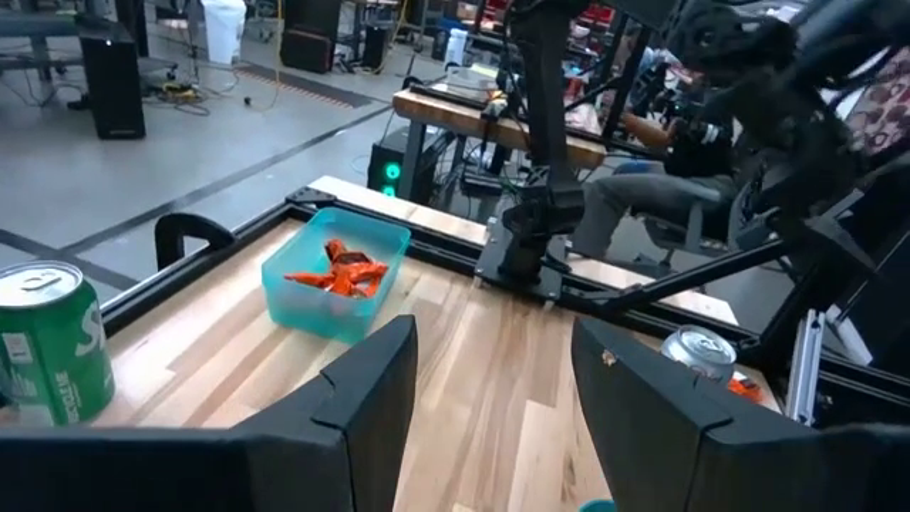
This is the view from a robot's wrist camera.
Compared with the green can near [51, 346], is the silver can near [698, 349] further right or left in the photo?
Right

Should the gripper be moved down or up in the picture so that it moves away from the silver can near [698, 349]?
Up

